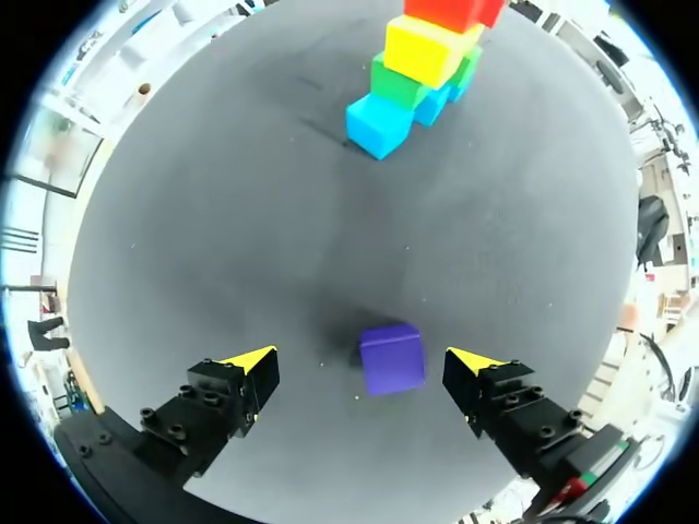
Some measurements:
What distance separates pixel 260,340 from the camera? Measure in cm. Estimated at 13.6 centimetres.
I'm wondering how far pixel 502,254 is from pixel 260,340. Measure in cm. My estimate is 17.4 centimetres.
What depth does the camera see pixel 196,215 at? Measure in cm. About 14.2 centimetres from the camera.
Would you say pixel 502,254 sits under 5.8 centimetres away from the camera? No.
Under 6 centimetres from the camera, pixel 554,240? No.
Is pixel 252,340 in excess of 7 centimetres from the lens? Yes.
